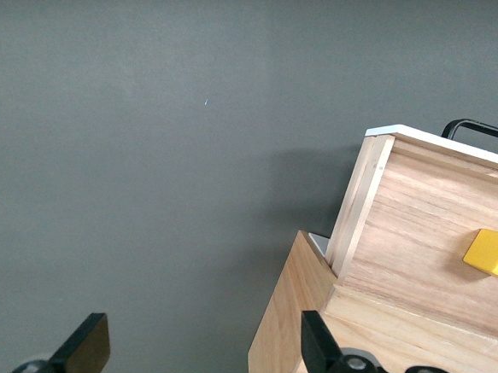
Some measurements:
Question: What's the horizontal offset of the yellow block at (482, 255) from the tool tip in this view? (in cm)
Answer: right: 32.8 centimetres

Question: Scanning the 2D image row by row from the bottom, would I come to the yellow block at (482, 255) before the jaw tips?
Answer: no

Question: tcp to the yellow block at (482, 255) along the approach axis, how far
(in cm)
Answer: 24.5 centimetres

